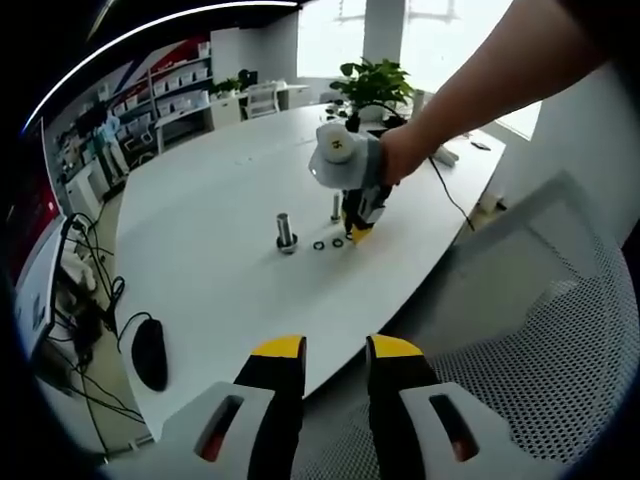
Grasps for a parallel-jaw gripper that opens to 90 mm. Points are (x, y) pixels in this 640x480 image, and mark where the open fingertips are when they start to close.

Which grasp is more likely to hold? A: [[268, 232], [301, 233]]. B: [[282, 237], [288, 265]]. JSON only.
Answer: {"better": "A", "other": "finger_hits_object"}

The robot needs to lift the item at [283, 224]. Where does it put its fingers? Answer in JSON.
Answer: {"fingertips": [[265, 237], [304, 228]]}

